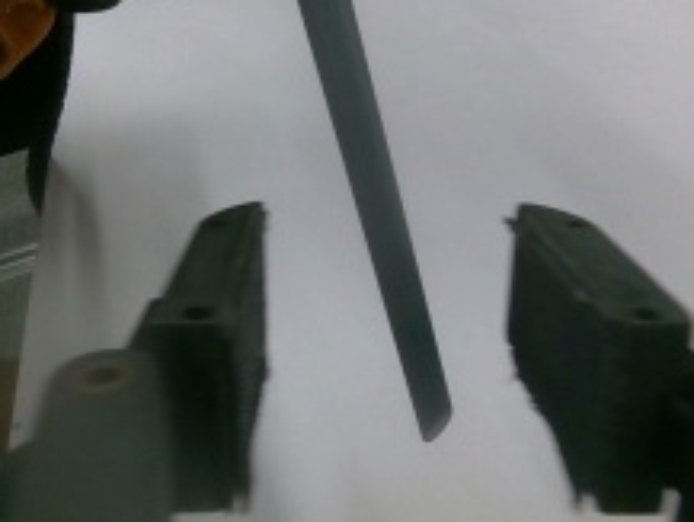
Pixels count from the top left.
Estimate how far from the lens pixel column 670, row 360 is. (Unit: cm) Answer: 7.3
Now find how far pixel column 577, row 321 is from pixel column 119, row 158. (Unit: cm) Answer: 31.7
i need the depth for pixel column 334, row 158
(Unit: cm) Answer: 32.4
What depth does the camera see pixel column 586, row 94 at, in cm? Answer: 32.9
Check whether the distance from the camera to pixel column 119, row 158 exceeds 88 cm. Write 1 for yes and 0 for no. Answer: 0
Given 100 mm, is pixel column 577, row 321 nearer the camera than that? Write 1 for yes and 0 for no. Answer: 1
